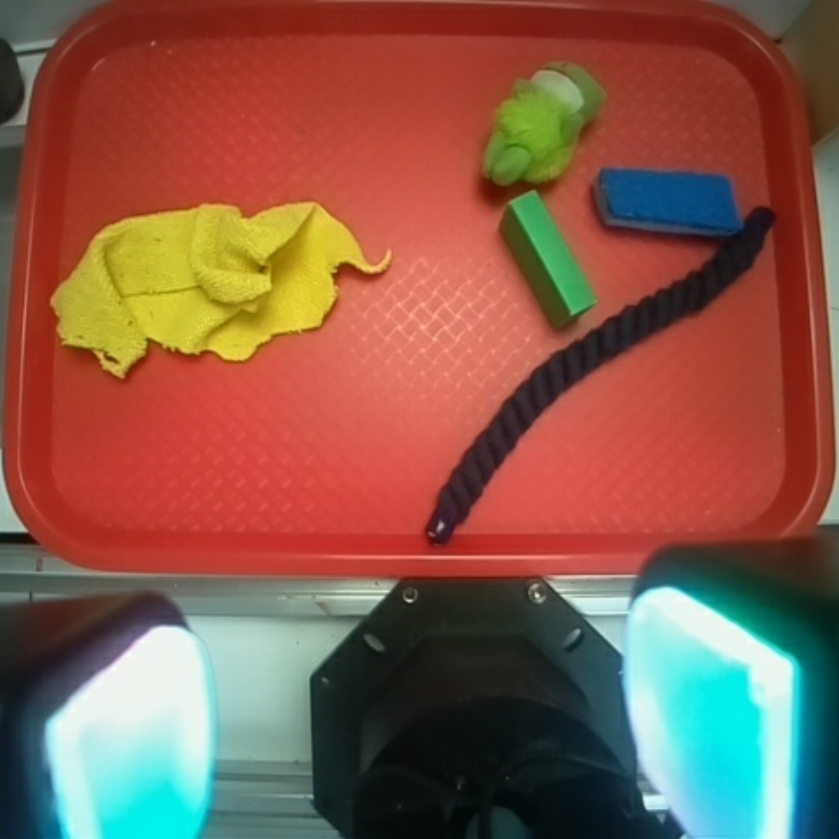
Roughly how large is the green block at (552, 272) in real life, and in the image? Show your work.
Real size ≈ 6.1 cm
Edges: (512, 200), (577, 316)
Size in pixels = √((577 - 512)² + (316 - 200)²) = 133 px
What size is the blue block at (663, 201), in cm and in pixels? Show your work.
Real size ≈ 6.9 cm
Edges: (596, 197), (735, 206)
Size in pixels = √((735 - 596)² + (206 - 197)²) = 139 px
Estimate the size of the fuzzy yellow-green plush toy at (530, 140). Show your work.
Real size ≈ 6.8 cm
Edges: (504, 184), (576, 64)
Size in pixels = √((576 - 504)² + (184 - 64)²) = 140 px
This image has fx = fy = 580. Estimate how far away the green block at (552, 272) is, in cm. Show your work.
Depth = focal length × real size / size in pixels = 580 × 6.1 / 133 = 26.6 cm
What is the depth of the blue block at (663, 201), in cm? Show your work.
Depth = focal length × real size / size in pixels = 580 × 6.9 / 139 = 28.8 cm
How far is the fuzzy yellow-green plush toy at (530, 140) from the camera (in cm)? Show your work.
Depth = focal length × real size / size in pixels = 580 × 6.8 / 140 = 28.2 cm
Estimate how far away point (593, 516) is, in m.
0.283
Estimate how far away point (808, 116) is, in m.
0.292
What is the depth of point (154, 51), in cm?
29.4
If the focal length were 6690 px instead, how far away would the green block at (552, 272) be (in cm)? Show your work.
Depth = focal length × real size / size in pixels = 6690 × 6.1 / 133 = 306.8 cm
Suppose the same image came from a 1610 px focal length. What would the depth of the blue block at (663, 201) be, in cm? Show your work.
Depth = focal length × real size / size in pixels = 1610 × 6.9 / 139 = 79.9 cm
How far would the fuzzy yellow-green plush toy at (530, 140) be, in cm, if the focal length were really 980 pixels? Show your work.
Depth = focal length × real size / size in pixels = 980 × 6.8 / 140 = 47.6 cm
